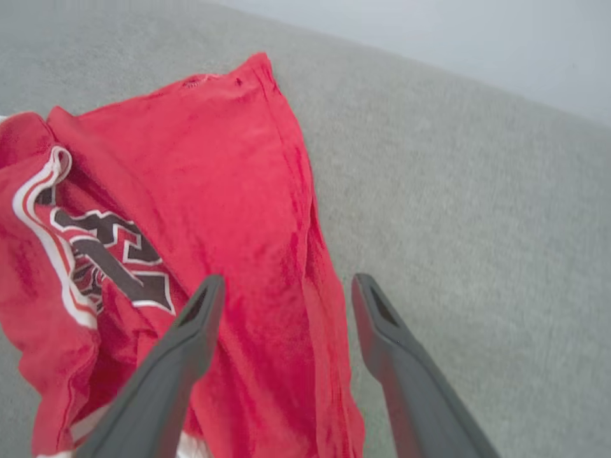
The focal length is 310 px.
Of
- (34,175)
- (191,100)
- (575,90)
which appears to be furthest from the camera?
(575,90)

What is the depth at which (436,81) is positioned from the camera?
0.306 meters

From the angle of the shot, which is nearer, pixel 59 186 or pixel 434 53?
pixel 59 186

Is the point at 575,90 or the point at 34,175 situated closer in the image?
the point at 34,175

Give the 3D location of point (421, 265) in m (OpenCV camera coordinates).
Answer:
(0.078, 0.025, 0.221)

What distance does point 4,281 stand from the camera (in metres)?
0.180

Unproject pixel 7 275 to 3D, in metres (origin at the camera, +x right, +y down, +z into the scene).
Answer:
(-0.188, 0.030, 0.181)

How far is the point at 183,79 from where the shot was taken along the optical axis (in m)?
0.285

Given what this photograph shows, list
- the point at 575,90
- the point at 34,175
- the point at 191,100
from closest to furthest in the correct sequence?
the point at 34,175 → the point at 191,100 → the point at 575,90

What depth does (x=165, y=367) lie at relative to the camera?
6.9cm

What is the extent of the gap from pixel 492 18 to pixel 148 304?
47.7cm

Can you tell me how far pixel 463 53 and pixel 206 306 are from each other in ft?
1.599

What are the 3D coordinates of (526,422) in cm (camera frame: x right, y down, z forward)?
(12.9, 11.4, 19.0)

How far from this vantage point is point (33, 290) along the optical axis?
182 millimetres

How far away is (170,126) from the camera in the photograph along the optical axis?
25.7 cm

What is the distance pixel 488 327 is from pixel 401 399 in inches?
6.74

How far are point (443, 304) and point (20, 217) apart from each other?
0.909 ft

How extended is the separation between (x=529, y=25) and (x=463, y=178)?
0.884ft

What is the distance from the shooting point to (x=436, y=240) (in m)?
0.230

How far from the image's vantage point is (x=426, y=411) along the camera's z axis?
6.3 cm

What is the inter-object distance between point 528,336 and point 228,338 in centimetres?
18.8

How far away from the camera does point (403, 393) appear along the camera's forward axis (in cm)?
6.8
